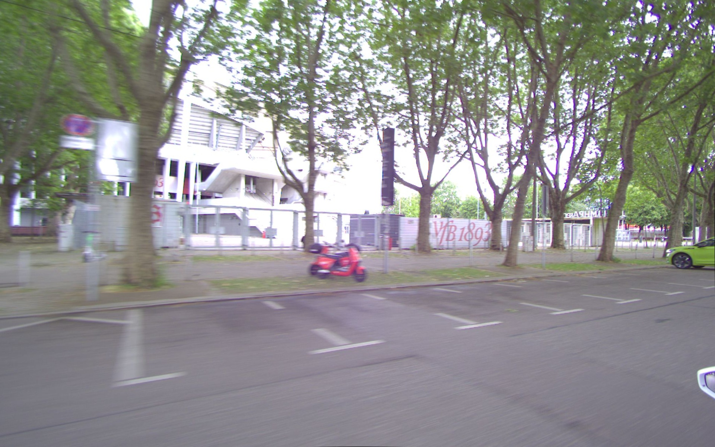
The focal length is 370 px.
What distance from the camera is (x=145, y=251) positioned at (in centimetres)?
835

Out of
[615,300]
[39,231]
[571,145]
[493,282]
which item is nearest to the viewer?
[615,300]

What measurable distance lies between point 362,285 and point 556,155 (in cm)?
2692

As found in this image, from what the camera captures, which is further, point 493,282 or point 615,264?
point 615,264

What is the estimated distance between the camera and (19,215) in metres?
50.8

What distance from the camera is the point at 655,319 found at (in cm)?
650

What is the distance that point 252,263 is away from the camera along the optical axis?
14.4 metres

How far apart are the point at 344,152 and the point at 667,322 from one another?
19877 millimetres

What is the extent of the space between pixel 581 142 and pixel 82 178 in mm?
45621

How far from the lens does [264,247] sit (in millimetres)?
22127

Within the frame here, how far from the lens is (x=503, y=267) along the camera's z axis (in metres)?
14.9

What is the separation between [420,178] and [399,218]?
6869 mm

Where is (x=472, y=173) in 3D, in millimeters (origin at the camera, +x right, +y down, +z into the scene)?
(7746, -3536, 25401)

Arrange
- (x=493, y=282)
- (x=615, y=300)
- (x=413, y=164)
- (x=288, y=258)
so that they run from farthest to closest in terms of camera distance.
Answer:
(x=413, y=164) > (x=288, y=258) > (x=493, y=282) > (x=615, y=300)

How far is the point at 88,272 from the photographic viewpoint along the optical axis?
1104cm

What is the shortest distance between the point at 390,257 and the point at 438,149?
15.1m

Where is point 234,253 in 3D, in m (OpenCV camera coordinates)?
(-5.80, 1.22, 16.94)

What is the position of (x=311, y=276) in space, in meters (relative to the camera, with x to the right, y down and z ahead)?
(-1.47, 1.49, 11.18)

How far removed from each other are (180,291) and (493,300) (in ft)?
23.4

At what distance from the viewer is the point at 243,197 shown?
6392cm

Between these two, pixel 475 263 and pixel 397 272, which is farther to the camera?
pixel 475 263

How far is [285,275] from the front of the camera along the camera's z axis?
452 inches
